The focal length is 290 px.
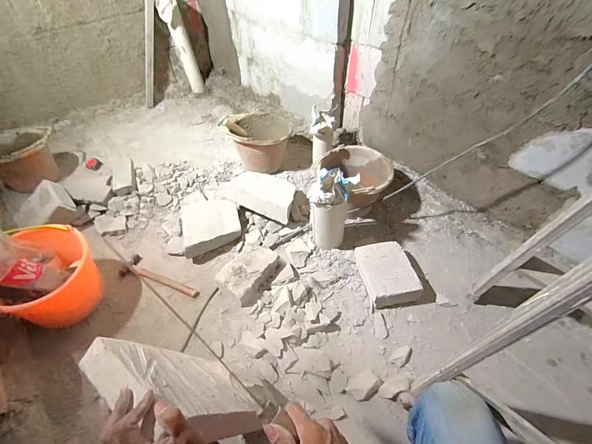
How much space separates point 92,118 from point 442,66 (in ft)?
6.08

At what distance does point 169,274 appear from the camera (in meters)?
1.03

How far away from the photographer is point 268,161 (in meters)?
1.28

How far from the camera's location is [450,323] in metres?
0.90

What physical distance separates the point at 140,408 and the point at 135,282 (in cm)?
78.5

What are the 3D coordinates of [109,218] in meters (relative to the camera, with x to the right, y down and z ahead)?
(-0.756, -0.014, 1.189)

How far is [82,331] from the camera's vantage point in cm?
93.3

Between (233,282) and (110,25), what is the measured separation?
1.58 metres

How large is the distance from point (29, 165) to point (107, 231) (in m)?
0.52

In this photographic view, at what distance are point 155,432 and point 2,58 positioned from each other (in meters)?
1.88

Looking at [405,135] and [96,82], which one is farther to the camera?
[96,82]

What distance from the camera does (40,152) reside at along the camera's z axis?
1296mm

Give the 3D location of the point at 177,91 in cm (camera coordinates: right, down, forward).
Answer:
(-78.4, -86.2, 194.3)

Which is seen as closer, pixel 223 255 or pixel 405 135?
pixel 223 255

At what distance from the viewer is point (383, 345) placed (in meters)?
0.85

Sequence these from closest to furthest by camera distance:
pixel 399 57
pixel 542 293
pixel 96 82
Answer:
1. pixel 542 293
2. pixel 399 57
3. pixel 96 82

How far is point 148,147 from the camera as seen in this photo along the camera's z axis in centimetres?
150.8

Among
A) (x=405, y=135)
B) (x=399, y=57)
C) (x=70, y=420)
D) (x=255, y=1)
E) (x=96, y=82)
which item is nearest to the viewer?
(x=70, y=420)

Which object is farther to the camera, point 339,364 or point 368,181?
point 368,181

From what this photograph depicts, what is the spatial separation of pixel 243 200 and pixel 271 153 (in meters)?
0.28

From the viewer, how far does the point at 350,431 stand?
2.381ft

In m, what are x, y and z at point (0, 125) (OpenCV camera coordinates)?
(-1.496, -0.489, 1.487)

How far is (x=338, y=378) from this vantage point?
2.596 ft
